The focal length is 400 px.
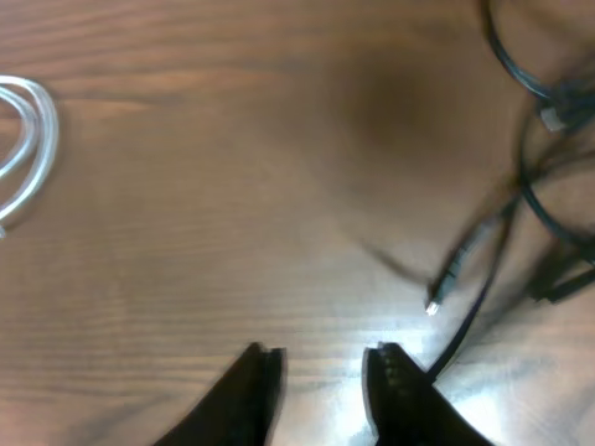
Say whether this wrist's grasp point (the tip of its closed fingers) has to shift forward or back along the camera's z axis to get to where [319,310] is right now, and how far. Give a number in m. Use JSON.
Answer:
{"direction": "forward", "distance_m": 0.139}

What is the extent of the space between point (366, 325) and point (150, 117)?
0.183m

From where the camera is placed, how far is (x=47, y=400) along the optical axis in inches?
11.17

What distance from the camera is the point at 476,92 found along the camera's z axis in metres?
0.209

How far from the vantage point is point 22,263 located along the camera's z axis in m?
0.285

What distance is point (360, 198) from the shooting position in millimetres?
226

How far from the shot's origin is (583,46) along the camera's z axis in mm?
195

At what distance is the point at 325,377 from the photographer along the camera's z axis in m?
0.235

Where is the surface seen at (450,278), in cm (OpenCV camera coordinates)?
(8.4, 3.0, 21.5)

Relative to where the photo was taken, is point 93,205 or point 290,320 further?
point 93,205

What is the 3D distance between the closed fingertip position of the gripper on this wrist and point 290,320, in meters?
0.146

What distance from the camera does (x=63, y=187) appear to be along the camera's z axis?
27.5cm

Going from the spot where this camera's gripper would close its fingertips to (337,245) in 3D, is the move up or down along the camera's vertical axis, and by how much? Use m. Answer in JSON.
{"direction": "up", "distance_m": 0.021}

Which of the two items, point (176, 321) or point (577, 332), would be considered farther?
point (176, 321)

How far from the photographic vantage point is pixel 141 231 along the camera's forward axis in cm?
26.1

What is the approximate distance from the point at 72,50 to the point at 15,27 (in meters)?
0.047

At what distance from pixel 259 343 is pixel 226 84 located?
0.157 metres

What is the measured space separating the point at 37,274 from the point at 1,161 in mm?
81

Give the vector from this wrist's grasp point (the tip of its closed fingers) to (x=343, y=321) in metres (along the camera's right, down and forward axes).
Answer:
(0.021, 0.023, 0.136)

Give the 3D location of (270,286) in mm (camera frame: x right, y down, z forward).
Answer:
(-15, 38, 241)

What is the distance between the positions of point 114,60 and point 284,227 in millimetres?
153

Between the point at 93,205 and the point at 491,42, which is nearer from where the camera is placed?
the point at 491,42

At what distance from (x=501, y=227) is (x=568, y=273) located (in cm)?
4.1

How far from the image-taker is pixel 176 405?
0.851ft

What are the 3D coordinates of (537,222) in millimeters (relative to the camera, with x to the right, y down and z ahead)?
(127, 0, 203)
